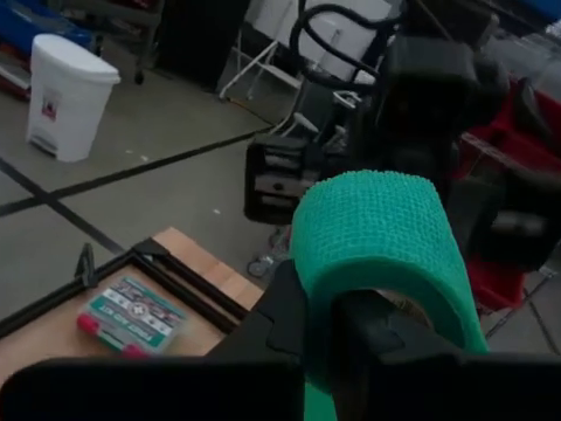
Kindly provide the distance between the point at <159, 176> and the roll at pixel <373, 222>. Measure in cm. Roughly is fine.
272 cm.
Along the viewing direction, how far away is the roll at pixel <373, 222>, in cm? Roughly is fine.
9 cm.
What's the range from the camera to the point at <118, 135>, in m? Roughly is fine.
2.86 m.
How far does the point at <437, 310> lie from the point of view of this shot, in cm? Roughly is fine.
8 cm.
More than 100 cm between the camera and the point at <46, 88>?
Yes.
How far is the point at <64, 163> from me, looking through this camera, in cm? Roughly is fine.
225 cm.
